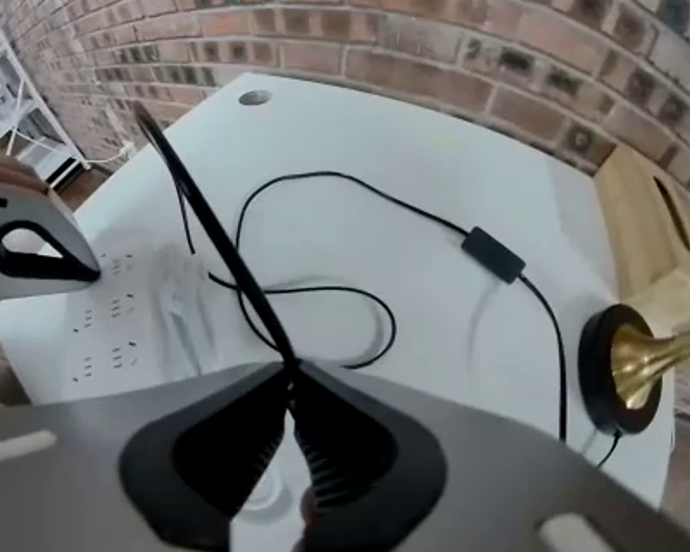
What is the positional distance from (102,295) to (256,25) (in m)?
0.481

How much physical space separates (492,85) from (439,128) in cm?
10.4

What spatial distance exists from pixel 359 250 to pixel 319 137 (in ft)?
0.593

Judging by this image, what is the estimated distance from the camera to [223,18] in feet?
0.982

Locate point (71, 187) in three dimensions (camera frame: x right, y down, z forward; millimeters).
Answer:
(-1842, -546, 1110)

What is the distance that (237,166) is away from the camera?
0.280m

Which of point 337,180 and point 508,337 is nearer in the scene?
point 508,337

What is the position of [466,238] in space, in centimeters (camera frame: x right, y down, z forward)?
(11.7, -3.3, 24.4)

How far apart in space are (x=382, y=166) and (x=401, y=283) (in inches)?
5.94

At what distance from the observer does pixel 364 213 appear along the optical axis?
264mm

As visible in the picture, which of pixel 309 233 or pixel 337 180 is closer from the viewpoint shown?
pixel 309 233

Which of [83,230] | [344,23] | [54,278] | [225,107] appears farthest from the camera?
[225,107]

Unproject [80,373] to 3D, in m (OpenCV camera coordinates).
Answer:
(-0.197, 0.086, 0.136)

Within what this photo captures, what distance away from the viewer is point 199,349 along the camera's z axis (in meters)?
0.171

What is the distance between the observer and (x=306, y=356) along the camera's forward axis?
0.201 m

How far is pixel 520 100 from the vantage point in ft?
0.999

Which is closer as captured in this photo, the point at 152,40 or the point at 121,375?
the point at 121,375

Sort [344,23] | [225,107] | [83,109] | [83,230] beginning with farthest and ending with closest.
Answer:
[83,109], [225,107], [344,23], [83,230]

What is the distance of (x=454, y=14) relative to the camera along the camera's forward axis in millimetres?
235

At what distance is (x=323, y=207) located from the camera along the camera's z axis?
26.3 cm

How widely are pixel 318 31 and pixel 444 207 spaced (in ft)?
1.111

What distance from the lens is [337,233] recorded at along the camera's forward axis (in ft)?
0.822

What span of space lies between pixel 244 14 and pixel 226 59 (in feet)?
0.369
